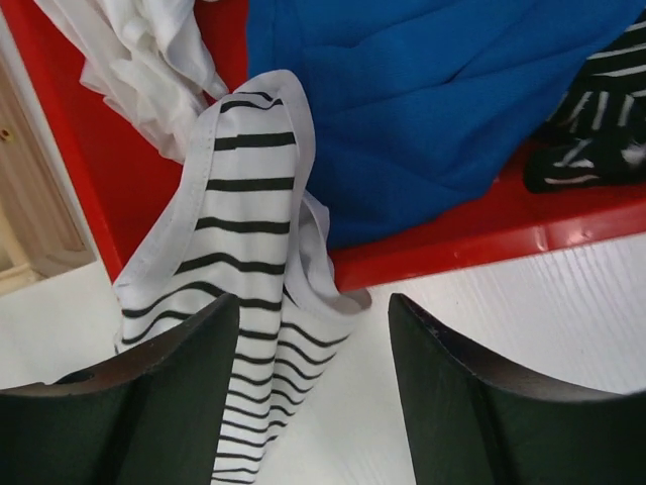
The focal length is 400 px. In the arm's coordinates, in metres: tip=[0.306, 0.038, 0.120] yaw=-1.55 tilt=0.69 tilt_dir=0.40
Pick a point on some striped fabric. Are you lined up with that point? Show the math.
Striped fabric: pixel (240, 231)
Spot straight below the gripper: (333, 276)
Error right in the image ≈ -0.038 m
Error up in the image ≈ 0.020 m
Image right, in the arm's axes = (cos(yaw), sin(yaw)) = (cos(-1.55), sin(-1.55)) = (0.021, -1.000)
Image up, in the arm's axes = (-sin(yaw), cos(yaw)) = (1.000, 0.021)
Move = error right × image right + error up × image up = -0.038 × (0.021, -1.000) + 0.020 × (1.000, 0.021) = (0.019, 0.038) m
Target = tip + move = (0.306, 0.038) + (0.019, 0.038) = (0.325, 0.076) m
Length of the move = √(0.019² + 0.038²) = 0.042 m
Lined up (within 0.02 m)? 0.042 ≥ 0.02, so no
